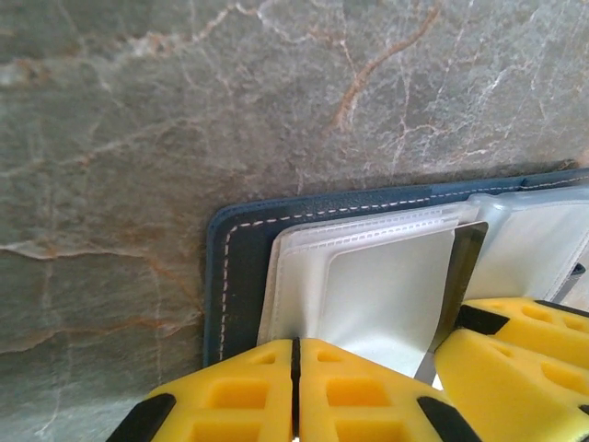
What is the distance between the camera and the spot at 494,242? 116 mm
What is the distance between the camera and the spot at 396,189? 88 mm
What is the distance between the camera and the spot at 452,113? 88 mm
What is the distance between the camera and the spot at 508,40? 85 mm
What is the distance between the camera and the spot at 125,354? 75 mm
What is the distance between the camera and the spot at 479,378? 106 mm
